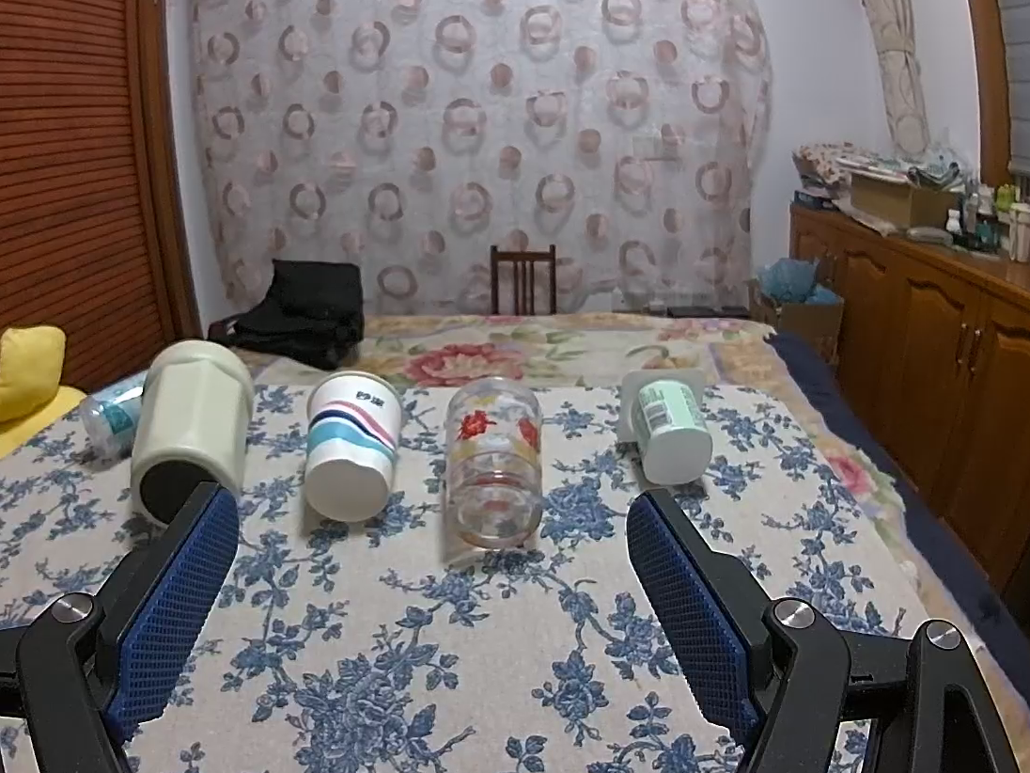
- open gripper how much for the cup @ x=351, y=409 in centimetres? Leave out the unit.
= 5
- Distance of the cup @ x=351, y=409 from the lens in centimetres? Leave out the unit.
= 36
